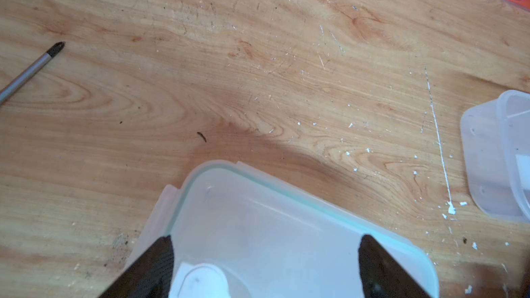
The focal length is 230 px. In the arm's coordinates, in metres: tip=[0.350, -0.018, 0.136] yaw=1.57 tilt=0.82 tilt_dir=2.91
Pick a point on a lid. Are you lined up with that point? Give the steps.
Lid: pixel (269, 242)
Where the gripper would land if lowered straight down: (231, 222)
Gap right in the image ≈ 0.035 m
Gap up in the image ≈ -0.016 m
Image right, in the arm's axes = (cos(yaw), sin(yaw)) = (cos(1.57), sin(1.57)) = (0.001, 1.000)
Image up, in the arm's axes = (-sin(yaw), cos(yaw)) = (-1.000, 0.001)
Move = gap right × image right + gap up × image up = 0.035 × (0.001, 1.000) + (-0.016) × (-1.000, 0.001) = (0.016, 0.035) m
Target = tip + move = (0.350, -0.018) + (0.016, 0.035) = (0.366, 0.017) m
Distance to move = √(0.016² + 0.035²) = 0.038 m
Lined up (within 0.02 m)? 0.038 ≥ 0.02, so no
